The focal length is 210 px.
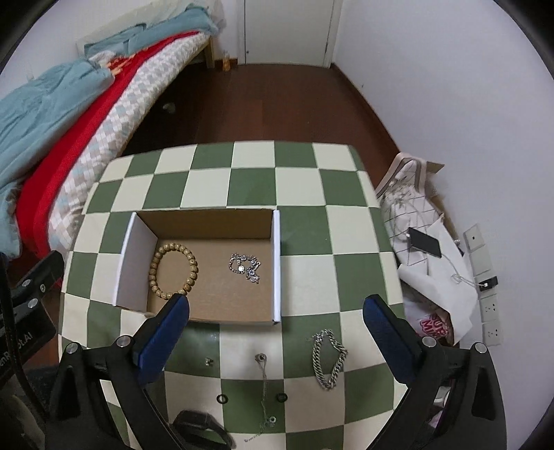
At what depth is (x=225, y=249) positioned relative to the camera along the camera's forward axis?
287 mm

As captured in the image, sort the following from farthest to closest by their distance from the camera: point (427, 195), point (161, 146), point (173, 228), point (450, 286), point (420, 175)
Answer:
point (161, 146) → point (427, 195) → point (420, 175) → point (450, 286) → point (173, 228)

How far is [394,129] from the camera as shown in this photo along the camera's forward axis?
1.00m

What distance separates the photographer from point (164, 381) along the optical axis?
0.655ft

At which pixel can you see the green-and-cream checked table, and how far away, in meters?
(256,166), 0.359 meters

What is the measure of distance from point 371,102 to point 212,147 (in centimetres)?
137.0

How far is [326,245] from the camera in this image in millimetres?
298

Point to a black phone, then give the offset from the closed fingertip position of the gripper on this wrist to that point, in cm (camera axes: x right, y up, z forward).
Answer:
(424,242), offset (49.2, 1.1, 45.4)

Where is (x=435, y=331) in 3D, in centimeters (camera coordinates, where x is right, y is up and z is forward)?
(49.9, -30.2, 47.8)

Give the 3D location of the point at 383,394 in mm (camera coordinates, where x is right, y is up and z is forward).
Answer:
(147, -218, 203)

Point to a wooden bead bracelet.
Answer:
[173,270]

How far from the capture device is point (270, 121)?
3.703ft

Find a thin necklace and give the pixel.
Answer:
[263, 388]

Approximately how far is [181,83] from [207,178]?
181.3 cm

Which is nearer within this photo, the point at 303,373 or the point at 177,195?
the point at 303,373

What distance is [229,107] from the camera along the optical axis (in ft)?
3.92

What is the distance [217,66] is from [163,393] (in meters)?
2.40

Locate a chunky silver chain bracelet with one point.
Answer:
(327,360)

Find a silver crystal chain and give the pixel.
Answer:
(244, 267)

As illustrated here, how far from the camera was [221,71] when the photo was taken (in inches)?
60.63

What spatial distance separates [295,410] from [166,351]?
21.8cm

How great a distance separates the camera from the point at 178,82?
143.9 cm

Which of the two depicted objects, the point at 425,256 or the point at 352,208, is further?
the point at 425,256
